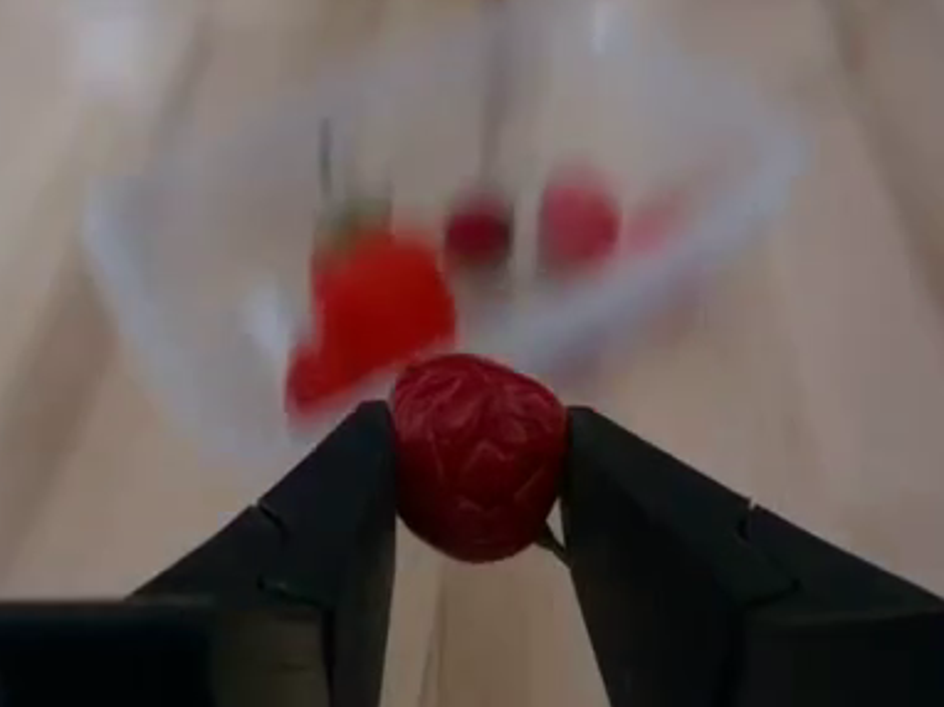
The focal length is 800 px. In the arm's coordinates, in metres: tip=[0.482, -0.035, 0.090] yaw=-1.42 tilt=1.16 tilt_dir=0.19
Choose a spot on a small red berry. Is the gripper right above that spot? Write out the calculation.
Small red berry: pixel (475, 448)
Going straight down, the gripper lands at: (475, 451)
Offset right in the picture ≈ 0.000 m
Offset up in the picture ≈ -0.009 m
Picture right, in the arm's axes = (cos(yaw), sin(yaw)) = (cos(-1.42), sin(-1.42)) = (0.150, -0.989)
Picture up, in the arm's axes = (-sin(yaw), cos(yaw)) = (0.989, 0.150)
Move = offset right * picture right + offset up * picture up = 0.000 * (0.150, -0.989) + (-0.009) * (0.989, 0.150) = (-0.009, -0.001) m
New position = tip + move = (0.482, -0.035) + (-0.009, -0.001) = (0.473, -0.036) m
Distance to move = sqrt((-0.009)^2 + (-0.001)^2) = 0.009 m
Lined up (within 0.02 m)? 0.009 < 0.02, so yes
